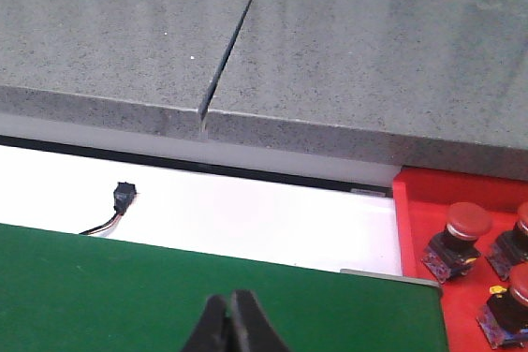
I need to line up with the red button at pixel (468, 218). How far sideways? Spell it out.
Twenty centimetres to the right.
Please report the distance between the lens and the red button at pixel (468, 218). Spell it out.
Forty centimetres.
